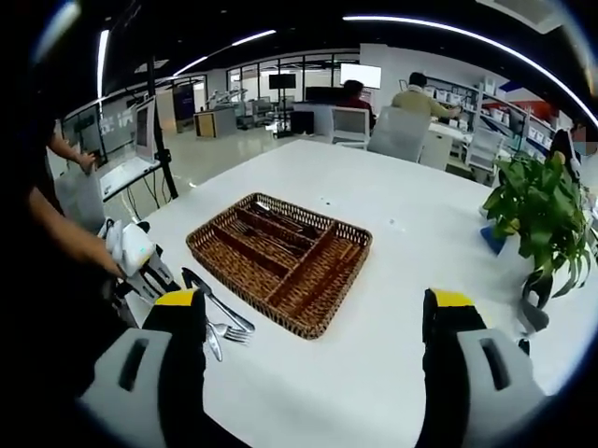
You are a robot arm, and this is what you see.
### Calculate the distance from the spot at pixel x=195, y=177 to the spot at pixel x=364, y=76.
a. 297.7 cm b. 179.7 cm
a

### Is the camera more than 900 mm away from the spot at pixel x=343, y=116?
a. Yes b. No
a

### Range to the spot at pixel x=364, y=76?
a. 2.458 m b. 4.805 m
a

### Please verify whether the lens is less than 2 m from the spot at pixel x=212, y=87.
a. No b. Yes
a

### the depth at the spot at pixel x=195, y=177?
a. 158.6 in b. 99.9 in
b

